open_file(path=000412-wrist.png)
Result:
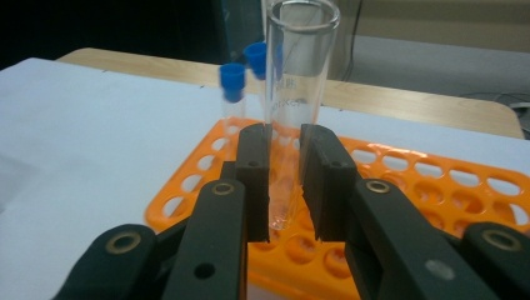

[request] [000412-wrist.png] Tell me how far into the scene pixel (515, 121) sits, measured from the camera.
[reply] Approx. 0.325 metres
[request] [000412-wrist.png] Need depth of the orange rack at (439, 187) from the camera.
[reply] Approx. 0.181 metres
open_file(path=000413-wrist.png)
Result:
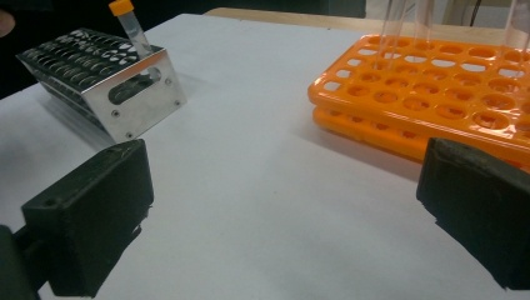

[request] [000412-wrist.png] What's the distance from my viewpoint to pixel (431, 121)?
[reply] Approx. 0.333 metres
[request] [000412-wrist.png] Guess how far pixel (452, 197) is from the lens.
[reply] Approx. 0.177 metres
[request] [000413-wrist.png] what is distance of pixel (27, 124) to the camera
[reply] Approx. 0.388 metres
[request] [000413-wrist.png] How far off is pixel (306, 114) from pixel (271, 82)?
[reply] Approx. 0.084 metres
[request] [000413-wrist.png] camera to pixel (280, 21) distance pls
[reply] Approx. 0.556 metres
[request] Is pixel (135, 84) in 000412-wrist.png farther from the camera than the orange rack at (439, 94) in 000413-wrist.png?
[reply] Yes
